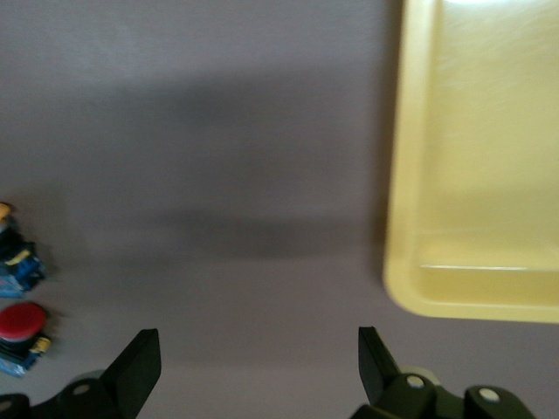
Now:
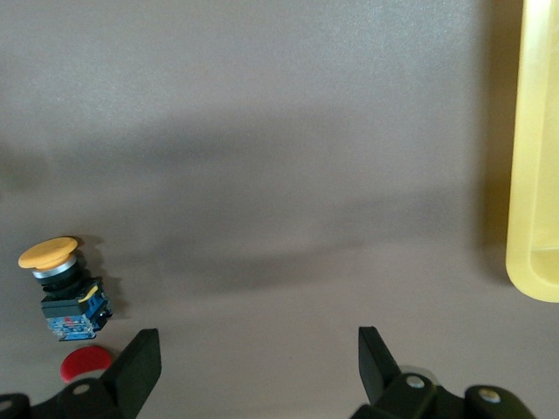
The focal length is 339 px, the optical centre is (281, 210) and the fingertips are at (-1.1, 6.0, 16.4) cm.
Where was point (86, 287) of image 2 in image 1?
[15, 251]
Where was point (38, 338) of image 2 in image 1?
out of view
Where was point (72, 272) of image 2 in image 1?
[4, 237]
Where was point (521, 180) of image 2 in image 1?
[401, 200]
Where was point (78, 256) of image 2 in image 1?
[11, 221]
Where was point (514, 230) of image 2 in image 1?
[393, 249]
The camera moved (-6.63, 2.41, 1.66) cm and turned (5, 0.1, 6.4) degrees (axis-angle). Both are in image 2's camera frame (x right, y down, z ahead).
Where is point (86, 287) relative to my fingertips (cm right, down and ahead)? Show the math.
Same point in image 1: (15, 251)
Lens distortion: small
With the camera's turn undone = (15, 251) rotated by (-5, -0.1, -6.4) degrees = (17, 312)
Disparity in x = 17 − 86 = -69 px
Pixels from centre = 17 − 281 = -264 px
Depth = (focal length × move right − pixels from centre × move ahead) / disparity = (339 × (-6.63) − (-264) × 1.66) / (-69) = (-2247.57 − (-438.24)) / (-69) = -1809.33 / (-69) = 26.2 cm
Right of the camera = (x − centre x) × depth / focal length = (86 − 281) × 26.2 / 339 = -15.1 cm
Down from the camera = (y − centre y) × depth / focal length = (287 − 210) × 26.2 / 339 = 6.0 cm
From the fingertips = (right, down, depth) − fingertips = (-15.1, 6.0, 26.2) − (-1.1, 6.0, 16.4) = (-14.0, 0.0, 9.8) cm
Between the fingers? no
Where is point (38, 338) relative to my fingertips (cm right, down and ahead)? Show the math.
Same point in image 1: out of view, so can't triangulate
Depth by eye ≈ 31.1 cm
Right of the camera ≈ -22.5 cm
Down from the camera ≈ 11.8 cm
From the fingertips = (right, down, depth) − fingertips = (-22.5, 11.8, 31.1) − (-1.1, 6.0, 16.4) = (-21.4, 5.8, 14.7) cm
Between the fingers? no
